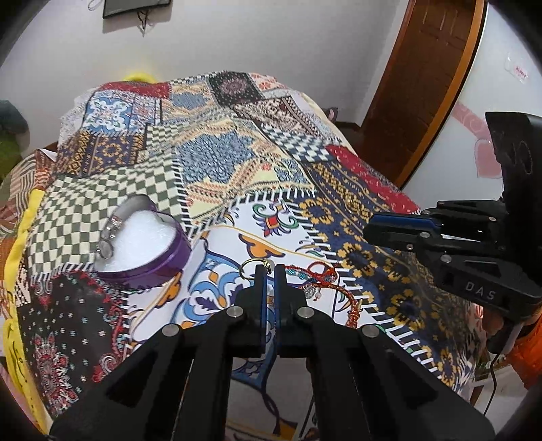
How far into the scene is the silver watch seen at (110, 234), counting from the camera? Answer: It's 17.0 centimeters away.
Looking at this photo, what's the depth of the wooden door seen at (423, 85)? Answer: Somewhere near 110.4 centimeters.
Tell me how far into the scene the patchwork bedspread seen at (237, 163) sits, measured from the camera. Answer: I'd say 27.5 centimeters.
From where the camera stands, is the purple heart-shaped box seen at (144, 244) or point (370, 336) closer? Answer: It's point (370, 336).
